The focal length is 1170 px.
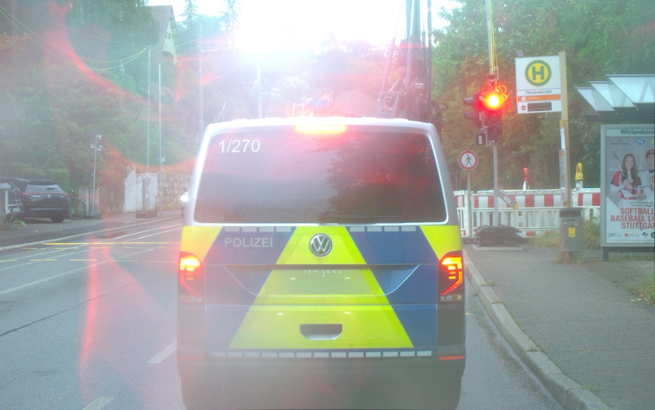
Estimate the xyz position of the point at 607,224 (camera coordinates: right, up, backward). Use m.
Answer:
(5.47, -0.46, -22.68)

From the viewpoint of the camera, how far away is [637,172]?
18995 mm

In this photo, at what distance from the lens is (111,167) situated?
141ft

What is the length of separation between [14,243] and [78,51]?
22.8 meters

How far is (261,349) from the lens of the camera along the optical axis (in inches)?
276

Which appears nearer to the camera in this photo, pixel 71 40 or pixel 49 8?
pixel 49 8

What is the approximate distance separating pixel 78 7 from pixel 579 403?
43464 mm

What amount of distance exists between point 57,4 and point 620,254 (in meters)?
31.5

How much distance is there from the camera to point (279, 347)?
275 inches

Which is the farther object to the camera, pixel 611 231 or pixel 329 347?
pixel 611 231

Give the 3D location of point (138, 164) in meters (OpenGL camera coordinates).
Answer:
(-7.42, 1.43, -46.48)

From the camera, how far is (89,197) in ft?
131

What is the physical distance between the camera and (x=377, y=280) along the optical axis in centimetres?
702

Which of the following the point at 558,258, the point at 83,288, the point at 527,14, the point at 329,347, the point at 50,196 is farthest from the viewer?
the point at 50,196

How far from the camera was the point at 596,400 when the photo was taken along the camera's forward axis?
770 cm

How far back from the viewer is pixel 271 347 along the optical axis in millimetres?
6978

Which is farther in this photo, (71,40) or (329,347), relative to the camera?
(71,40)

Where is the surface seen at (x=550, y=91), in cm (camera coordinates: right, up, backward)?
(367, 177, -1909)

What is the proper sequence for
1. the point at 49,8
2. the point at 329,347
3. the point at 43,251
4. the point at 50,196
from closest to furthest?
the point at 329,347
the point at 43,251
the point at 50,196
the point at 49,8

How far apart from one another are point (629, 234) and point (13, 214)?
1902 cm

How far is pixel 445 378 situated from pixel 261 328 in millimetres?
1141

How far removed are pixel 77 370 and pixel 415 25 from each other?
49222 mm

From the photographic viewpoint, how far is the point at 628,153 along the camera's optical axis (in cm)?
1896
